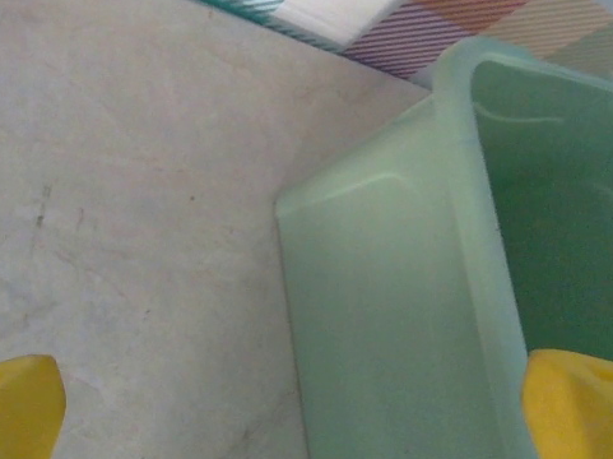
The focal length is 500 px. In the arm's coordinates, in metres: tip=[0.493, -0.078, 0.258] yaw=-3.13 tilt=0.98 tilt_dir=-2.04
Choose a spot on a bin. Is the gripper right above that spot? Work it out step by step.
Bin: at (396, 304)
Spot straight below the gripper: (48, 385)
Error right in the image ~ 0.145 m
Error up in the image ~ 0.040 m
Image right, in the arm's axes = (cos(yaw), sin(yaw)) = (cos(-3.13), sin(-3.13)) = (-1.000, -0.012)
Image up, in the arm's axes = (-sin(yaw), cos(yaw)) = (0.012, -1.000)
Move = error right * image right + error up * image up = 0.145 * (-1.000, -0.012) + 0.040 * (0.012, -1.000) = (-0.145, -0.042) m
New position = tip + move = (0.493, -0.078) + (-0.145, -0.042) = (0.348, -0.120) m
Distance to move = sqrt((-0.145)**2 + (-0.042)**2) = 0.151 m
Lined up (within 0.02 m)? 0.151 >= 0.02, so no
